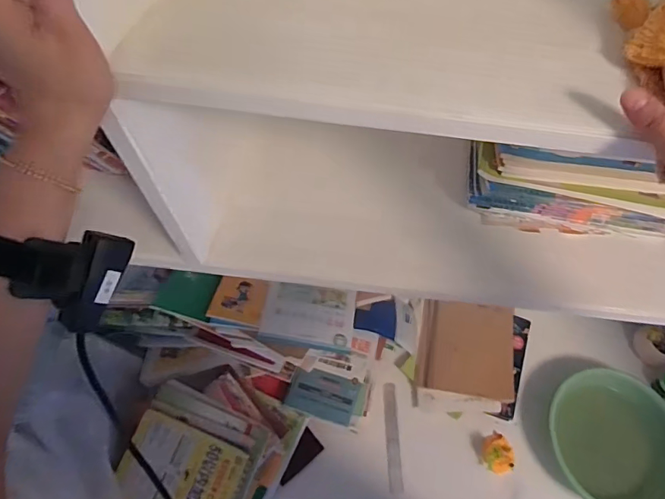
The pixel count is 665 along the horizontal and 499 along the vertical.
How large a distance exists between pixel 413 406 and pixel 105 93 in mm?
910

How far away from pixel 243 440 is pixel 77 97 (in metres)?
0.806

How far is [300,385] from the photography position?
98.9cm

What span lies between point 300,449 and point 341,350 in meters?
0.236

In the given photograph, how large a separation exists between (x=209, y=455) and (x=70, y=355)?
33.4cm

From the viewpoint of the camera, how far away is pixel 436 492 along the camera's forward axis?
0.966 m

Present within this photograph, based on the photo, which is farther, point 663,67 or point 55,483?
point 55,483

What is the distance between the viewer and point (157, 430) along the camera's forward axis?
3.167ft

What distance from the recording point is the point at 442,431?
3.295 feet

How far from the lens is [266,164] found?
0.579 m

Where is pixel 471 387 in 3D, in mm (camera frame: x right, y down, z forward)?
(324, 314, 1020)

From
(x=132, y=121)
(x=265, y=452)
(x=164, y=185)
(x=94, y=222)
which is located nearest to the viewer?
(x=132, y=121)

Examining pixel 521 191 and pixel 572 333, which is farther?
pixel 572 333

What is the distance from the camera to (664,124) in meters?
0.243

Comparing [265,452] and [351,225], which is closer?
[351,225]

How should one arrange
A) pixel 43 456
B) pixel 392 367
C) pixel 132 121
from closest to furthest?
pixel 132 121 → pixel 43 456 → pixel 392 367

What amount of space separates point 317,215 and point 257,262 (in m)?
0.100

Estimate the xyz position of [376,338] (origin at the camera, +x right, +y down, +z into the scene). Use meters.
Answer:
(0.107, 0.198, 1.032)

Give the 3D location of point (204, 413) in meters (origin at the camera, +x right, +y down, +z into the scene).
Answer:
(-0.247, 0.325, 0.980)

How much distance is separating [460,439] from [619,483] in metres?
0.325

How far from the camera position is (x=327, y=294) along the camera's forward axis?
929 millimetres

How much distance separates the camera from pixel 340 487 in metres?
0.977

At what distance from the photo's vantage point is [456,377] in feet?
3.382
